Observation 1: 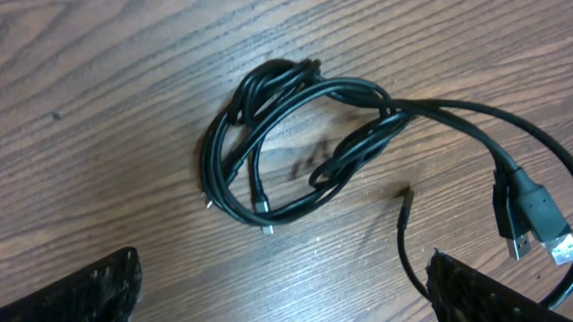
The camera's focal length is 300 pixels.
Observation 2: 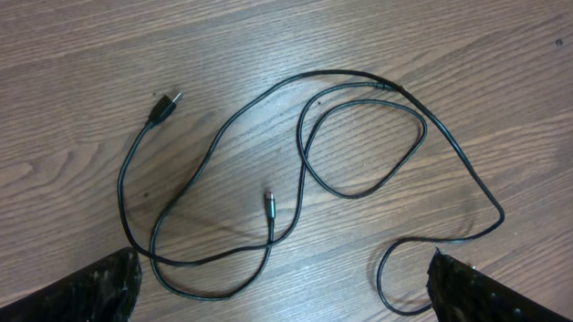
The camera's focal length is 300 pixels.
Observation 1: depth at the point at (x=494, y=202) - 153 mm
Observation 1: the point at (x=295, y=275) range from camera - 232 mm
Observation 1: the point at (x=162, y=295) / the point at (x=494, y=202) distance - 218 mm
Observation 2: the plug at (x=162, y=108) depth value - 298 mm
